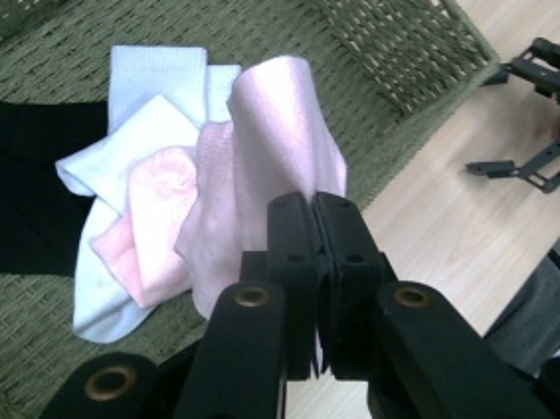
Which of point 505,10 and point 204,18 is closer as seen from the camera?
point 204,18

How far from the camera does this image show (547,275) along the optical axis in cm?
51.4

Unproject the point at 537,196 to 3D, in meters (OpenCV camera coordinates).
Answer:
(0.254, -0.013, 0.430)

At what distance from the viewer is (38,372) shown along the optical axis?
28.5 cm

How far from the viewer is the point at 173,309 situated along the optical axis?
1.026ft

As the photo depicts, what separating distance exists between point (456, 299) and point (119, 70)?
341 millimetres

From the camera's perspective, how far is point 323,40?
0.372 metres

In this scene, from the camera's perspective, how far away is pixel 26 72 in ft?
0.981

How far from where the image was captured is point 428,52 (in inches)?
12.43

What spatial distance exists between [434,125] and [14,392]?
320mm

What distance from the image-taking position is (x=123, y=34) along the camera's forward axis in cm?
32.2

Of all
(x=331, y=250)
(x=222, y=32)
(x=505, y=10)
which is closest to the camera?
(x=331, y=250)

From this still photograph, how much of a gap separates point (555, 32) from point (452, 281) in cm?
29.6

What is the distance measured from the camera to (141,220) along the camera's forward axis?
272mm

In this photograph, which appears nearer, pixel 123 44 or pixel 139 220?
pixel 139 220

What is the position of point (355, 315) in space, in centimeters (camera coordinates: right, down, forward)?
(1.4, 2.0, 8.1)

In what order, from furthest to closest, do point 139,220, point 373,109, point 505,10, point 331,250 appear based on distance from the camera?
point 505,10 > point 373,109 > point 139,220 > point 331,250

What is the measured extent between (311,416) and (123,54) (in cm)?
31.3

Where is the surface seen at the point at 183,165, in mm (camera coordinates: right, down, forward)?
(-63, -29, 276)

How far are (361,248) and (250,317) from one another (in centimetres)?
2.9

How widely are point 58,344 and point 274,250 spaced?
0.269 m

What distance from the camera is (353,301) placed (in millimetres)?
80

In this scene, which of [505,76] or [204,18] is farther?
[505,76]
